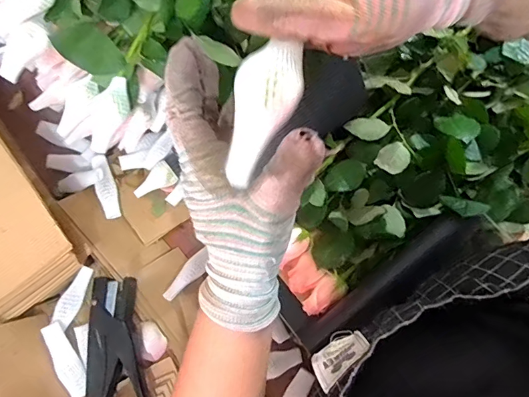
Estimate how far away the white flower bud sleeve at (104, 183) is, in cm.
57.4
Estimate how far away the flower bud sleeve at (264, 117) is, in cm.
22.4
